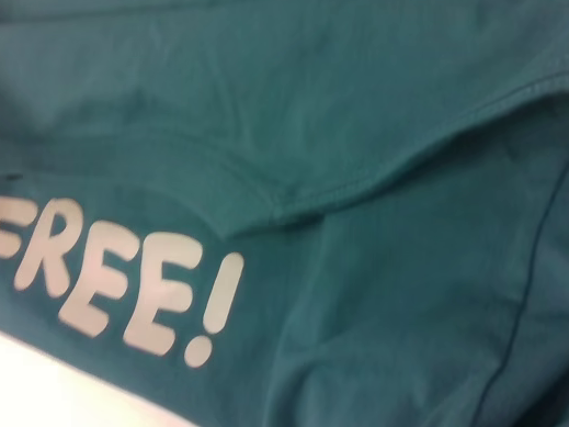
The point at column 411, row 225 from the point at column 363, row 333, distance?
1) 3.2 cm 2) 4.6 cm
2
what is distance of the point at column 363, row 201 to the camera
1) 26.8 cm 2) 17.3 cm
1
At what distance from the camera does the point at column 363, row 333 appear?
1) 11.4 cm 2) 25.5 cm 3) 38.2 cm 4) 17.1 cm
2
